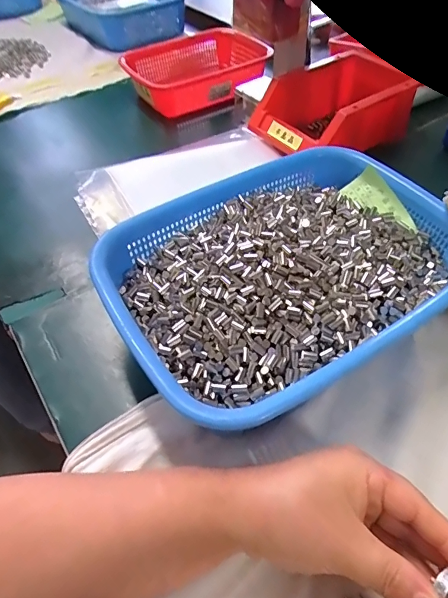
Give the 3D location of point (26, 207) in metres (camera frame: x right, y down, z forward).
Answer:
(-0.259, -0.120, 0.565)

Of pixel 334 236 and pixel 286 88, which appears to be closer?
pixel 334 236

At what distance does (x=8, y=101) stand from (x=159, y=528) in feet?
2.202

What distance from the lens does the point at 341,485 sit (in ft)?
0.745

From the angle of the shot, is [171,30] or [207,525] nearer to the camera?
[207,525]

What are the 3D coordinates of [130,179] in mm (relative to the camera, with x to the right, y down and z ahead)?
(-105, -133, 477)

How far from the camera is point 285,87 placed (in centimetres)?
52.8

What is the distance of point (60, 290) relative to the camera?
1.349 feet

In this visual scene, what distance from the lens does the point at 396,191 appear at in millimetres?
394

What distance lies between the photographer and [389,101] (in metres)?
0.482

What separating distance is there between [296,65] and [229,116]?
14.2 cm

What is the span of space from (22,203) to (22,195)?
0.018 m

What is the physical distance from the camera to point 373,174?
1.328 feet

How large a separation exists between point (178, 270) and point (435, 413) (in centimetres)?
22.3

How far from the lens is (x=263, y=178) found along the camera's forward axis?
0.411m

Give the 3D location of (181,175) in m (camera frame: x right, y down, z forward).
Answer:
(-0.050, -0.147, 0.505)

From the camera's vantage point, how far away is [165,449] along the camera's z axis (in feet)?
0.995

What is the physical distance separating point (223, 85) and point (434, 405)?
51.4 cm

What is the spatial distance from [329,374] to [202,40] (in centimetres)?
68.0

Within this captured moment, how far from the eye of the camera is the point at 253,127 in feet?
1.747

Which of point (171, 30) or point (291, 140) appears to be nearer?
point (291, 140)

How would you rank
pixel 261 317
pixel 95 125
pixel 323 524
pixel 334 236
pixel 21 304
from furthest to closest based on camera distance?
pixel 95 125 > pixel 21 304 > pixel 334 236 > pixel 261 317 > pixel 323 524

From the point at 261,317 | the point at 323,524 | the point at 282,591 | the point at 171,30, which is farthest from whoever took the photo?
the point at 171,30
